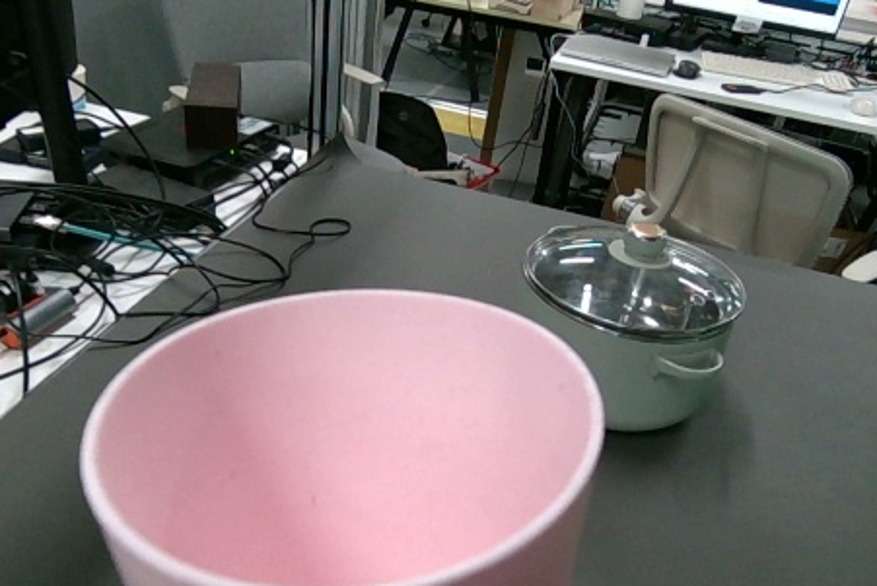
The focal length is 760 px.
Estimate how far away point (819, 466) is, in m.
0.825
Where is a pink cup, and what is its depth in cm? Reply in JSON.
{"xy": [337, 481], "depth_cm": 14.7}
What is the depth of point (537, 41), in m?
2.710
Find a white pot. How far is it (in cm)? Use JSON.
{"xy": [644, 302], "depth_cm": 75.8}
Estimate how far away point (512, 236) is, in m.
1.181
